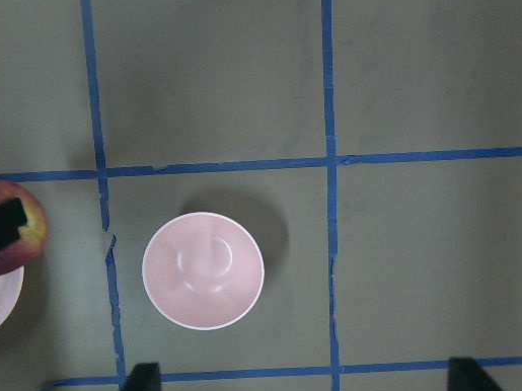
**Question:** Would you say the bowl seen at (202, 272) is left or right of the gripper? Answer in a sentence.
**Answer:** In this image, the bowl seen at (202, 272) sits on the gripper's left.

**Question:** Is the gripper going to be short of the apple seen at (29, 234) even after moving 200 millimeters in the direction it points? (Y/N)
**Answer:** Y

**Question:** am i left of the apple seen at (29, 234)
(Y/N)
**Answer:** N

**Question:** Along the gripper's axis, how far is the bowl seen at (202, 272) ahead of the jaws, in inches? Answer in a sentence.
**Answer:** Counting only the direction the gripper points, the bowl seen at (202, 272) is ahead of the jaw tips by 13.7 inches.

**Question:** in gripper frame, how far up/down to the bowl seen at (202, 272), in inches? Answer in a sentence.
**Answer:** In the gripper frame, the vertical correction needed to align with the bowl seen at (202, 272) is 2.4 inches down.

